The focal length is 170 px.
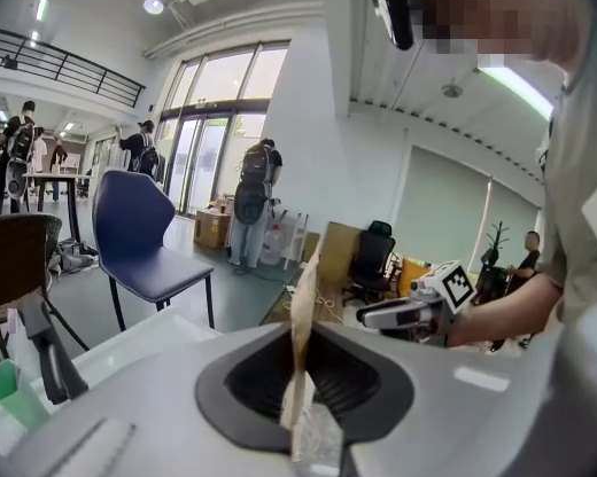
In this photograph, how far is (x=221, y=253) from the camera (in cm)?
215.2

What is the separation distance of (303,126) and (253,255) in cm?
215.3

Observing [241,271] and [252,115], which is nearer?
[241,271]

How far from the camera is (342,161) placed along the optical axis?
8.044 feet

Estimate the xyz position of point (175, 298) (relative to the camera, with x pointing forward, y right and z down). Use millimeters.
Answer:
(1064, -903, 443)

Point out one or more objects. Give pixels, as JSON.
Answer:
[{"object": "wrapped toothbrush", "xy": [302, 317]}]

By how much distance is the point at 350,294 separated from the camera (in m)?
2.359

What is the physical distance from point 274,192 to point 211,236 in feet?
3.903

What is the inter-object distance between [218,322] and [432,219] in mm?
3066

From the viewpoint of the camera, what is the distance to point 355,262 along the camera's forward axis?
2.429 meters

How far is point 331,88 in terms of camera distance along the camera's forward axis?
2304 millimetres

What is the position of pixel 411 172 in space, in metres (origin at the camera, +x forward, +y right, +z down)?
(2.296, 1.733, -1.012)

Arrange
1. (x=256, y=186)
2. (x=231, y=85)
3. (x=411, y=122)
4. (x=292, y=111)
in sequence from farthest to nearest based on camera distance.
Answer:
(x=231, y=85)
(x=292, y=111)
(x=411, y=122)
(x=256, y=186)

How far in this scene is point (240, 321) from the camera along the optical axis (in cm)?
117.6

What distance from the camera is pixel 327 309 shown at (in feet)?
5.980

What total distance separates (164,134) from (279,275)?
4816mm

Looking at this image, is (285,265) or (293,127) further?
(293,127)

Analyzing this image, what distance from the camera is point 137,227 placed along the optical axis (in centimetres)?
63.8
